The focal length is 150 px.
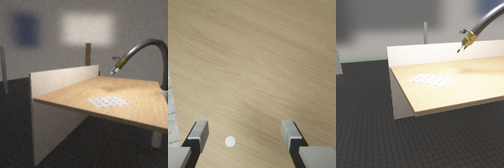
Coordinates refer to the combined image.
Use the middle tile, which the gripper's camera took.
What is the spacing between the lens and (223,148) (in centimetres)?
28.4

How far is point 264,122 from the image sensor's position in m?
0.31

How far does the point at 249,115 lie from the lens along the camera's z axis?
12.27 inches

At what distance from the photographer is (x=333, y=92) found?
345mm

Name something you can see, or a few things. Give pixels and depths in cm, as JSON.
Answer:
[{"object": "coin", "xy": [230, 141], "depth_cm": 28.8}]

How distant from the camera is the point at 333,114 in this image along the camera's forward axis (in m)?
0.33

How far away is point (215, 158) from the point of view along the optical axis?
0.908ft

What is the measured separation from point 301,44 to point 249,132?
0.835 ft

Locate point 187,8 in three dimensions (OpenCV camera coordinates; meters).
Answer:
(-0.180, -0.205, 0.404)

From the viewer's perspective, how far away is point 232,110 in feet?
1.03

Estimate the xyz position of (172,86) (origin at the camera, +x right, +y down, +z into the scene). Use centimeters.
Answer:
(-17.9, 0.7, 32.1)

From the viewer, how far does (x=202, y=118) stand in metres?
0.30
